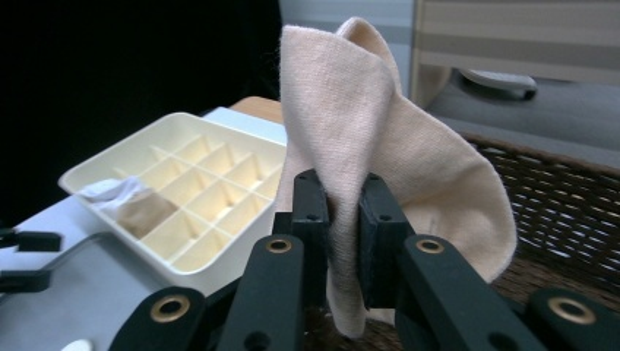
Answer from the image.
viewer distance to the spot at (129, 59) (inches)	43.8
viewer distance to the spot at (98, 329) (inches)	12.7
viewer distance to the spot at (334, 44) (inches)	3.3
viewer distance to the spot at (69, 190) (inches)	15.4
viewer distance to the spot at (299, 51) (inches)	3.3
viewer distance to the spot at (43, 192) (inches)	40.3
